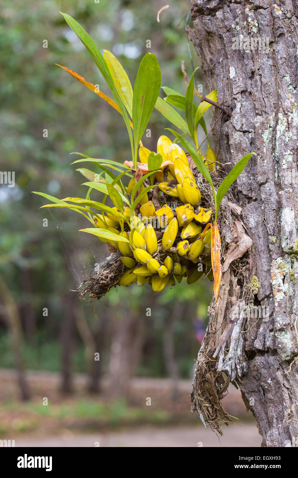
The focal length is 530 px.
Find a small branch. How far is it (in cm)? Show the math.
Pixel: (203, 95)
Endpoints: (181, 69), (230, 116)
Span in pixels = sqrt((230 - 181)^2 + (116 - 69)^2) = 68 px
True span: about 10.3 cm
Depth = focal length * true span / span in pixels = 530 * 10.3 / 68 = 80.3 cm
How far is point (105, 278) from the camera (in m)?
0.81
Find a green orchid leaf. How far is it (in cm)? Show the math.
Pixel: (100, 68)
Endpoints: (62, 12), (132, 154)
Span in pixels = sqrt((132 - 62)^2 + (154 - 12)^2) = 158 px
True span: about 21.5 cm
Depth = focal length * true span / span in pixels = 530 * 21.5 / 158 = 72.1 cm
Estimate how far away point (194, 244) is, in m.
0.76
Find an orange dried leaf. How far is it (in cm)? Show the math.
Pixel: (92, 89)
Endpoints: (56, 63), (131, 123)
Span in pixels = sqrt((131 - 56)^2 + (123 - 63)^2) = 96 px
True span: about 14.7 cm
Depth = focal length * true span / span in pixels = 530 * 14.7 / 96 = 81.2 cm
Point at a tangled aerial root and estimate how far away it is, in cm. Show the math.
Pixel: (103, 278)
Endpoints: (83, 298), (121, 254)
Span in pixels = sqrt((121 - 83)^2 + (298 - 254)^2) = 58 px
True span: about 8.9 cm
Depth = focal length * true span / span in pixels = 530 * 8.9 / 58 = 81.3 cm
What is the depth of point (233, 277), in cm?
76.5
